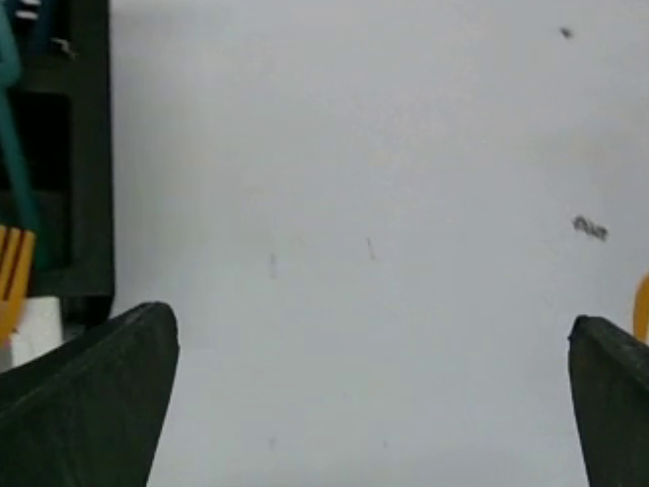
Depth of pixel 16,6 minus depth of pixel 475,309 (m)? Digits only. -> -0.139
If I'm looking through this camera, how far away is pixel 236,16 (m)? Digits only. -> 0.519
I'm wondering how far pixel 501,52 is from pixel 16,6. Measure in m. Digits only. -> 0.351
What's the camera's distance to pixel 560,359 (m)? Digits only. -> 0.509
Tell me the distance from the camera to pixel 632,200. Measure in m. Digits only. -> 0.573
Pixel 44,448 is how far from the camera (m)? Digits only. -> 0.101
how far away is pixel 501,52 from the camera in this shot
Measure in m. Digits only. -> 0.580
